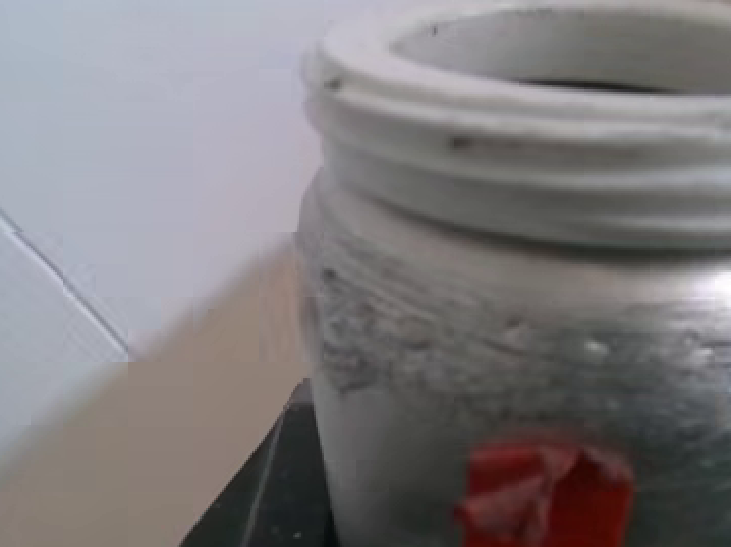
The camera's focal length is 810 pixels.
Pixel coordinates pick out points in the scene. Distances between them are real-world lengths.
| distance point (622, 411) to point (375, 358) | 0.017 metres |
| range to point (349, 436) | 0.059 metres |
| farther of point (182, 1) and point (422, 352) | Point (182, 1) |
| measured depth of point (622, 411) | 0.051 metres |
| distance point (422, 352) to point (349, 436) | 0.009 metres |
